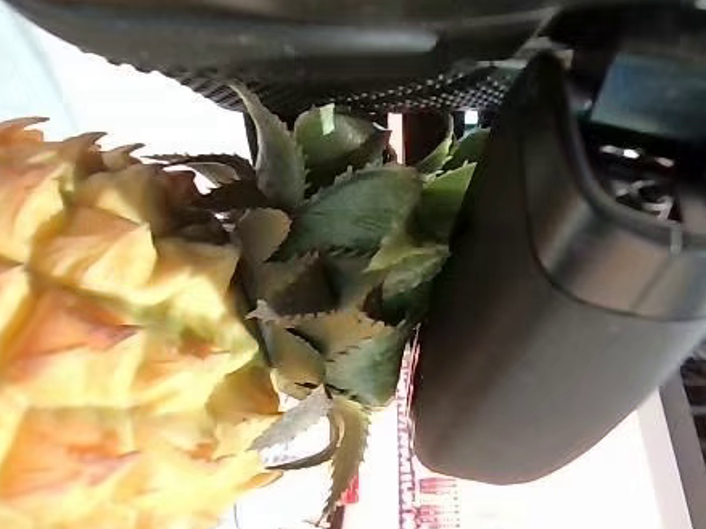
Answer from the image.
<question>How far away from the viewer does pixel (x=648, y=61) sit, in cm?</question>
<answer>About 4.7 cm.</answer>
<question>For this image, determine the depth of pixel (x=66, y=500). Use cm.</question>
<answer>I'd estimate 8.0 cm.</answer>
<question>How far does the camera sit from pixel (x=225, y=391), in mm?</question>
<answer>The camera is 91 mm from pixel (x=225, y=391).</answer>
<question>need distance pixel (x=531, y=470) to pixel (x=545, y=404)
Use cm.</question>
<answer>Just about 2.1 cm.</answer>
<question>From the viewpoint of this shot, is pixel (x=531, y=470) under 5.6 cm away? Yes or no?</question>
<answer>no</answer>
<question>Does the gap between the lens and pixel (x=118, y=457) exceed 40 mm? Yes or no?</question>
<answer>yes</answer>
